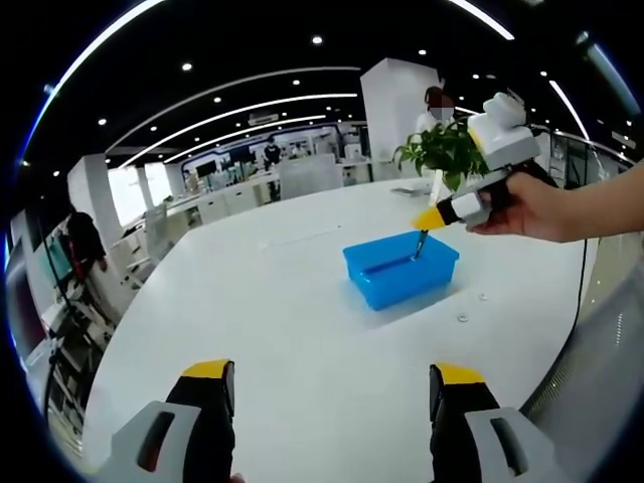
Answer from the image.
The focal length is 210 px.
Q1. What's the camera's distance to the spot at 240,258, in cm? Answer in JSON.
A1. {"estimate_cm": 53}

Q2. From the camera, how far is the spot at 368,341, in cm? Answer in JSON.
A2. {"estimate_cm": 26}

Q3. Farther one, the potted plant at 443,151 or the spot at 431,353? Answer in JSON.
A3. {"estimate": "potted plant at 443,151"}

